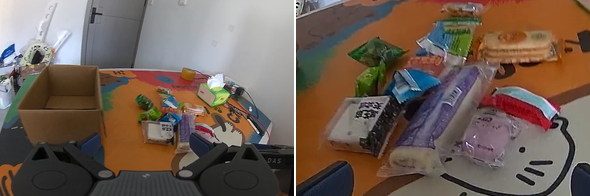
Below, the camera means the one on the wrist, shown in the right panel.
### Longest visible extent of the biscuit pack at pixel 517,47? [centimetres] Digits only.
8.5

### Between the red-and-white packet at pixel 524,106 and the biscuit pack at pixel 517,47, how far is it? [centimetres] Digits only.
8.8

